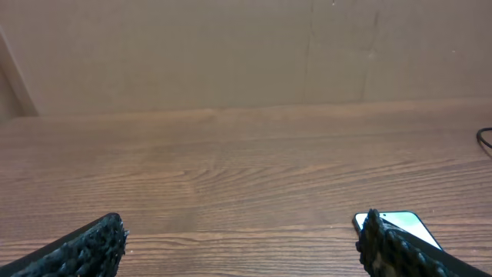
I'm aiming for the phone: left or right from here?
right
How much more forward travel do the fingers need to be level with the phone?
151 mm
